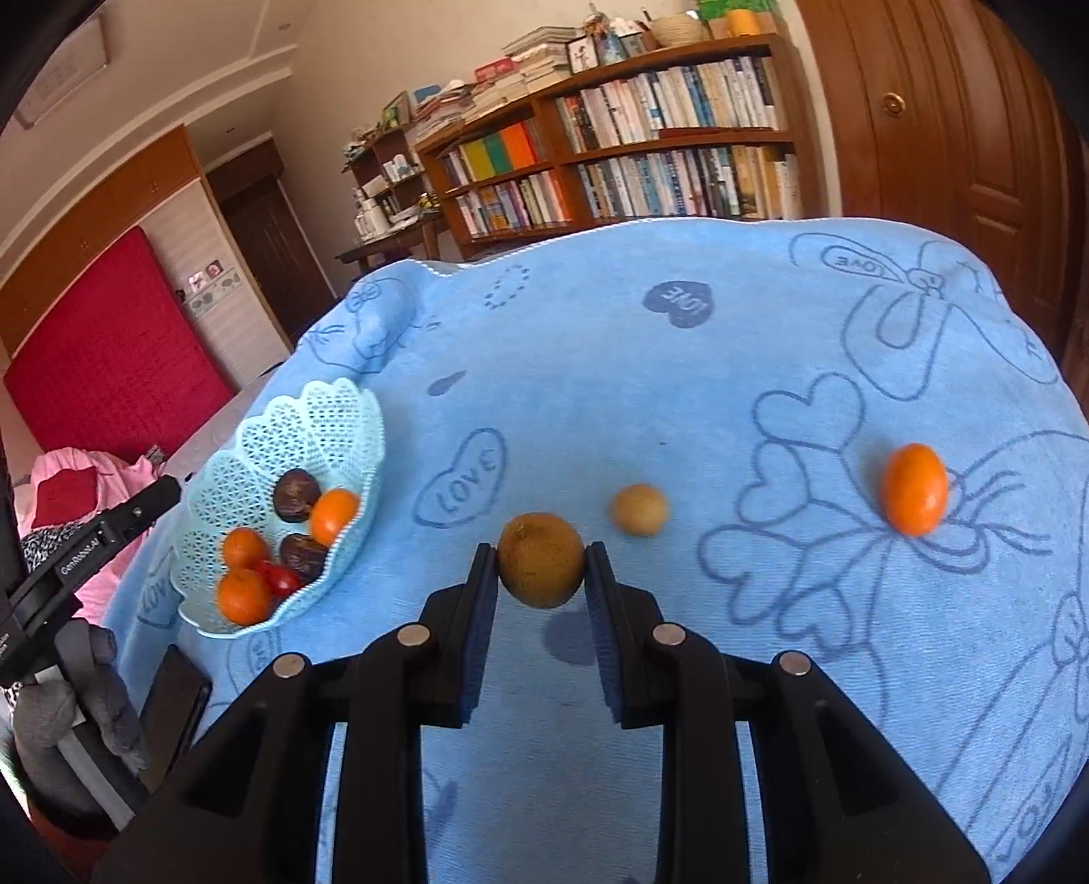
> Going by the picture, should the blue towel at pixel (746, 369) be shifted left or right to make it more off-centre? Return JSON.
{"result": "right"}
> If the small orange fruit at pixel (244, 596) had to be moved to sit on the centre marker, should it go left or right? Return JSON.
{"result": "right"}
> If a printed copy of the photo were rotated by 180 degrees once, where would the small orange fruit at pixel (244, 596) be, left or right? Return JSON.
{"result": "right"}
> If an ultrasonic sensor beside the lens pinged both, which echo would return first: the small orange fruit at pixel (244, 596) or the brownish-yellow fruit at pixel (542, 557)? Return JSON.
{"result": "the brownish-yellow fruit"}
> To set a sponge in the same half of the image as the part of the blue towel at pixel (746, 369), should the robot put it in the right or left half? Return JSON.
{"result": "right"}
